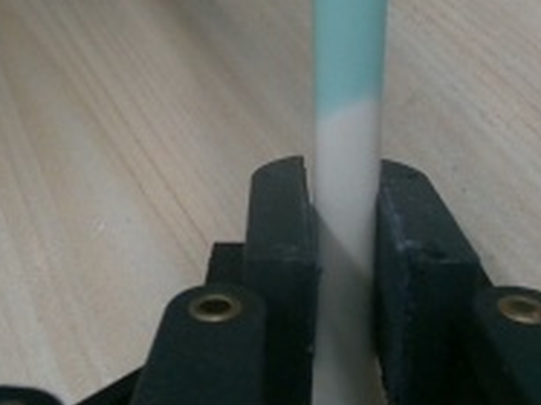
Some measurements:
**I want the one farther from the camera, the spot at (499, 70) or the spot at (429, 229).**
the spot at (499, 70)

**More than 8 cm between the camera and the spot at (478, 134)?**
yep

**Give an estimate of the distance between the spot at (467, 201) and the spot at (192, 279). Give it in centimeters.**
5.5 cm

